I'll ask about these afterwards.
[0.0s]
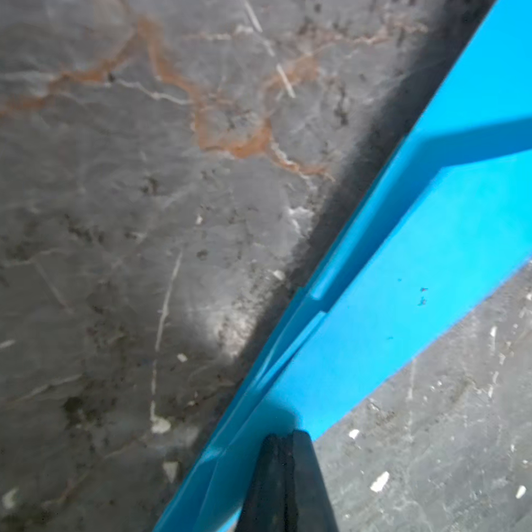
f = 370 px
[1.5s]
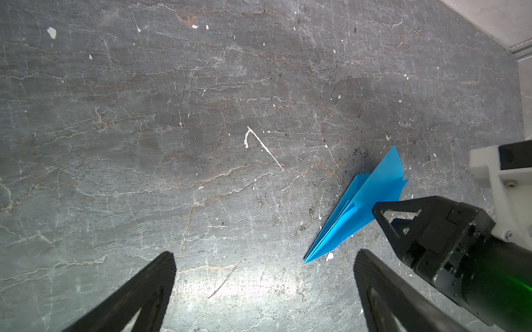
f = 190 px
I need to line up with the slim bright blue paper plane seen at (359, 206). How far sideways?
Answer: Right: 13 cm
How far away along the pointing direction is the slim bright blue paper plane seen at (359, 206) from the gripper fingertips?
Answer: 14 cm
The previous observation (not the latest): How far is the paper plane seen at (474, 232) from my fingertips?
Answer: 8 cm
